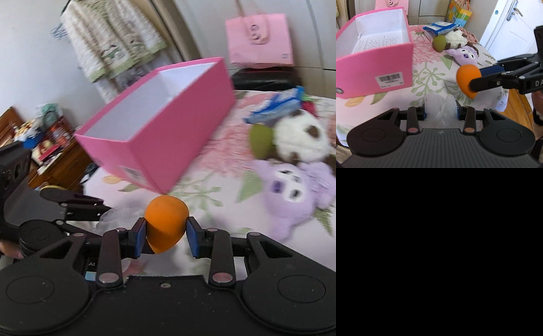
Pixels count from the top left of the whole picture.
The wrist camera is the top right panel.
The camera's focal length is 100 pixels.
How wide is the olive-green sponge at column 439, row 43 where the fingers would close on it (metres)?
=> approx. 0.043 metres
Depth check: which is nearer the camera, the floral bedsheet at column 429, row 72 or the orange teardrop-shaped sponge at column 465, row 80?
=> the orange teardrop-shaped sponge
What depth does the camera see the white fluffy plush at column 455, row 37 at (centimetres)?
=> approx. 28.4 centimetres
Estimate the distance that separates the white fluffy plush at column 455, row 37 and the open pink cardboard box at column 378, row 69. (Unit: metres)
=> approx. 0.244 metres
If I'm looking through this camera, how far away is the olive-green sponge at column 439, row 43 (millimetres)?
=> approx. 283 millimetres
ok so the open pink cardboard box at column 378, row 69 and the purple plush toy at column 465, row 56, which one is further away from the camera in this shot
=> the purple plush toy
